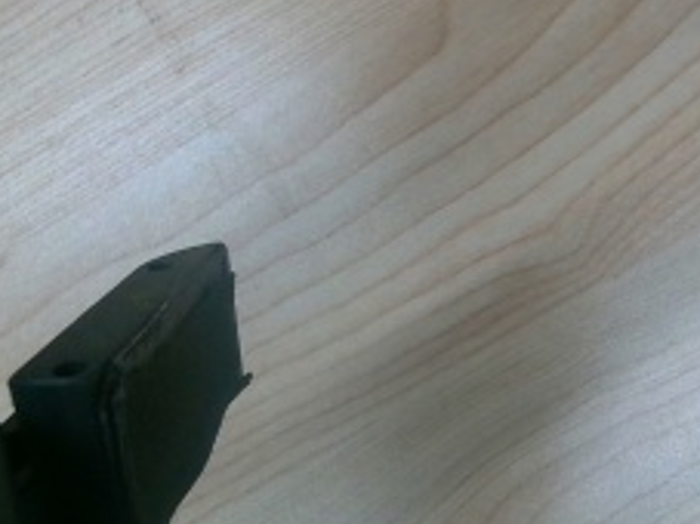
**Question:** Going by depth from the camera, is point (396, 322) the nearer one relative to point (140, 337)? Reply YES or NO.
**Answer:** NO

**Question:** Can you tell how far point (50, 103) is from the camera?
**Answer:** 18.9 cm

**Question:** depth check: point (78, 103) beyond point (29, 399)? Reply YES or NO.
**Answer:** YES

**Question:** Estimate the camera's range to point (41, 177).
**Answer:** 18.7 cm

